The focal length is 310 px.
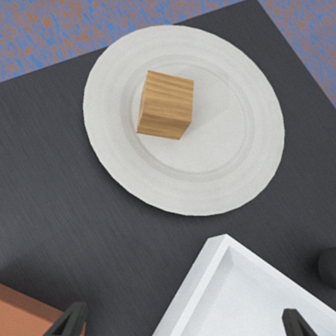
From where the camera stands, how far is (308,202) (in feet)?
1.130

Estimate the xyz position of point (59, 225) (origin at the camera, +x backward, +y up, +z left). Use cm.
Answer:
(-28.0, -5.1, 9.6)

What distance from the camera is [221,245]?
25.9 centimetres

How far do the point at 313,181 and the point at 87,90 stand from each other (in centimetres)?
27.3

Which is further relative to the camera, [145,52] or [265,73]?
[265,73]

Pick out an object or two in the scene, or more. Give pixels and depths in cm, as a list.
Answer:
- plate [217, 134]: 33.9 cm
- block [165, 105]: 28.3 cm

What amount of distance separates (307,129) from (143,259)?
0.840 ft

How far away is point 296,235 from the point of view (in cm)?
32.8

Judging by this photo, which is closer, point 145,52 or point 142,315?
point 142,315

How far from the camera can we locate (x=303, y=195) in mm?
346

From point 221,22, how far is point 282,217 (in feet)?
0.856

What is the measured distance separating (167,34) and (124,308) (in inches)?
11.47

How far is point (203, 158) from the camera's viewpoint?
1.071 feet

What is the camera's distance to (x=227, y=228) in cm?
31.3

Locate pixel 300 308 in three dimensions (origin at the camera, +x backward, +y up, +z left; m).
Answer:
(-0.295, -0.141, -0.133)

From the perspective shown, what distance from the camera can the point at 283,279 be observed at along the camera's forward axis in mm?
262

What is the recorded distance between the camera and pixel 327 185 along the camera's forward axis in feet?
1.174
